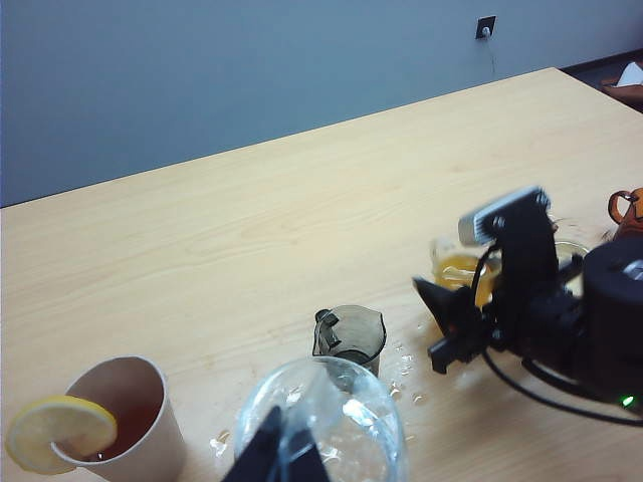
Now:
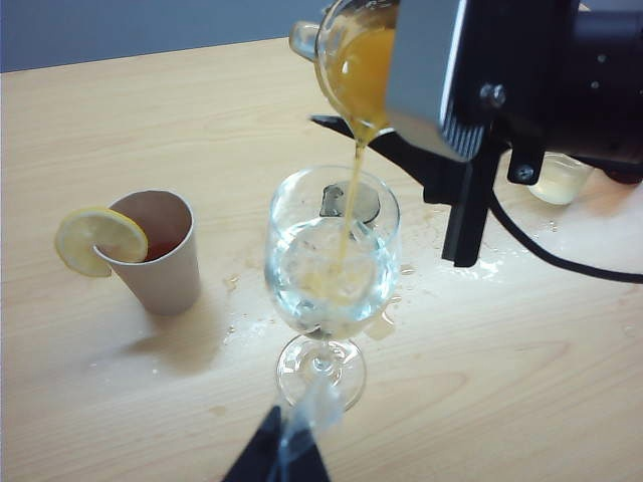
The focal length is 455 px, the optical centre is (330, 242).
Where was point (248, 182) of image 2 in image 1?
[234, 309]
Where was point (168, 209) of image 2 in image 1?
[138, 375]
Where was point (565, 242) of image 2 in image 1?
hidden
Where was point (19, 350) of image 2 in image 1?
out of view
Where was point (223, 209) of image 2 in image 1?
[208, 346]
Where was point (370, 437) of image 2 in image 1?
out of view
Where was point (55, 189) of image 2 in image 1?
[25, 345]
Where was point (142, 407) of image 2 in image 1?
out of view
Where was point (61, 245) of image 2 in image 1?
[14, 447]
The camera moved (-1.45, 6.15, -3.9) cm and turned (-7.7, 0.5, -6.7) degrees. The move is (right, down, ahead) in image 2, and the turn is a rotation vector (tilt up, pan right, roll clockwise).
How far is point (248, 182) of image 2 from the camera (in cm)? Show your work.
In image 1: (234, 309)
Lens distortion: small
Corrected for the turn = (234, 309) rotated by (7.7, -0.5, 6.7) degrees = (227, 236)
Shift in y = 236 - 182 = 54 px
Pixels from centre = 236 - 242 = -6 px
Depth = (focal length * move down - pixels from centre * move ahead) / shift = (455 * 6.15 - (-6) * (-3.9)) / 54 = (2798.25 - 23.4) / 54 = 2774.85 / 54 = 51.4 cm
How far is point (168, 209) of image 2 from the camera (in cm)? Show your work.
In image 1: (138, 375)
Lens distortion: small
Corrected for the turn = (138, 375) rotated by (7.7, -0.5, 6.7) degrees = (128, 289)
Shift in y = 289 - 209 = 80 px
Pixels from centre = 289 - 242 = 47 px
Depth = (focal length * move down - pixels from centre * move ahead) / shift = (455 * 6.15 - 47 * (-3.9)) / 80 = (2798.25 - (-183.3)) / 80 = 2981.55 / 80 = 37.3 cm
